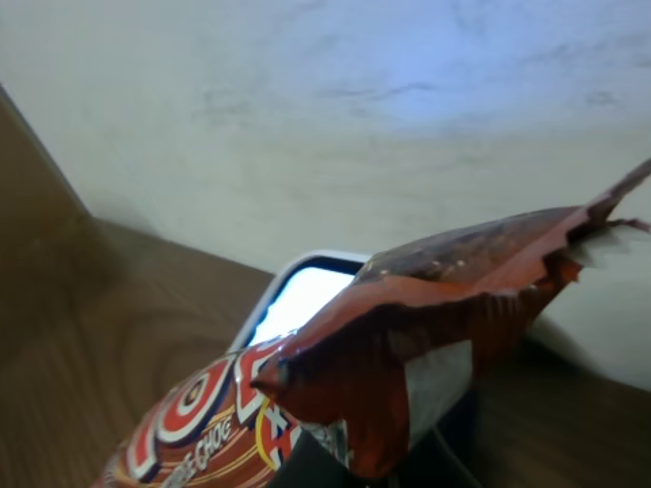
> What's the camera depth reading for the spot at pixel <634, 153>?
Close to 12.7 cm.
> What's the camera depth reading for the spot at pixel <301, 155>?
Close to 25.2 cm.
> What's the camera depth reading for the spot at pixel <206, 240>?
Close to 45.3 cm.
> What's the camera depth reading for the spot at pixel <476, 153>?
Close to 16.8 cm.
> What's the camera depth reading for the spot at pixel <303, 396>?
Close to 5.9 cm.
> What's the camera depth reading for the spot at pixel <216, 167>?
Close to 33.9 cm.
